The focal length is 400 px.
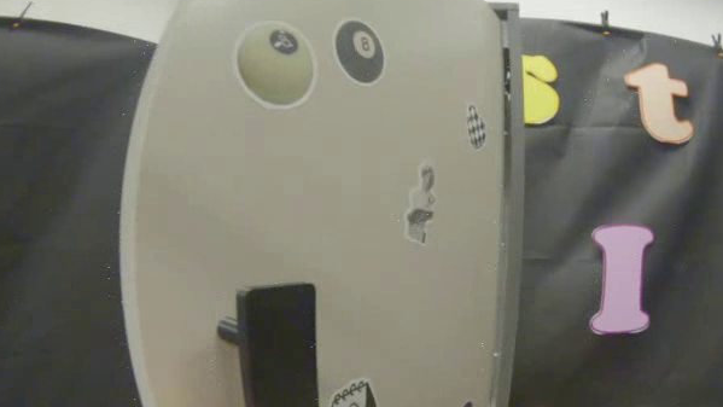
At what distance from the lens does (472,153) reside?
0.347 meters

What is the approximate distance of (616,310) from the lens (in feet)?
2.561

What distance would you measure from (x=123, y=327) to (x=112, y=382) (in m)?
0.216

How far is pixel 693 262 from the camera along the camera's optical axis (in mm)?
724

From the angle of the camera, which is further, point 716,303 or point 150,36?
point 150,36

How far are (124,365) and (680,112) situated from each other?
1.883 metres

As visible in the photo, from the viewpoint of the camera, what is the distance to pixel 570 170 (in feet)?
2.875

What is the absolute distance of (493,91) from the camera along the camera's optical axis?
392 millimetres

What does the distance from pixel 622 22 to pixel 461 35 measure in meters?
0.995

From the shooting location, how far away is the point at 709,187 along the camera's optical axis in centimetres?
72.9

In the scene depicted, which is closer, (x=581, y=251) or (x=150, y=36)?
(x=581, y=251)

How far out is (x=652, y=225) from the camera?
0.780 m

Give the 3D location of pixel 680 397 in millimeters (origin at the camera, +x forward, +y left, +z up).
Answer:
(661, -829, -550)

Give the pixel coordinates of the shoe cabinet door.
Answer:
(321, 226)

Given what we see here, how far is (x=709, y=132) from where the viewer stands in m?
0.742

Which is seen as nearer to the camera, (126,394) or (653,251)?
(653,251)

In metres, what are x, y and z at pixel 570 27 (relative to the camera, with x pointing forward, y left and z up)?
(0.928, -0.553, 0.625)

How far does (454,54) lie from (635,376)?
3.194ft
